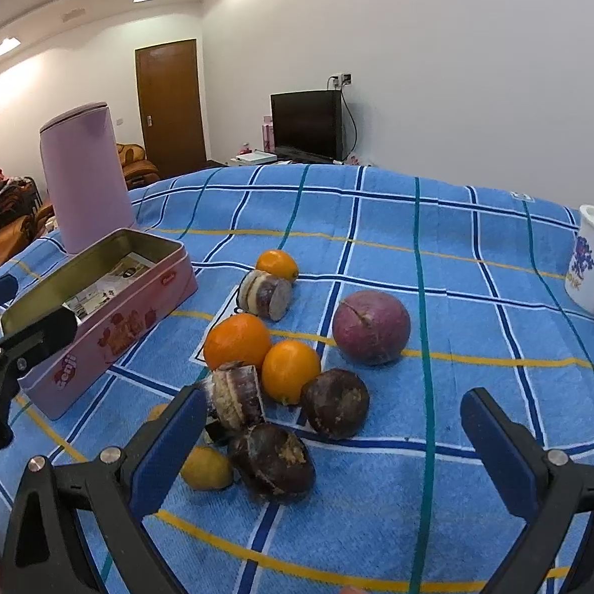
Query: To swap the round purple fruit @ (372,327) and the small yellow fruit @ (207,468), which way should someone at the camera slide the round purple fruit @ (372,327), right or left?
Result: left
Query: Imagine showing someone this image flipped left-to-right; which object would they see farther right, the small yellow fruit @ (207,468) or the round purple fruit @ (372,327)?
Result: the small yellow fruit
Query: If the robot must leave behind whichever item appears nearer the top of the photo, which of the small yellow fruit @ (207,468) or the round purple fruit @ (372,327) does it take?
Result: the small yellow fruit
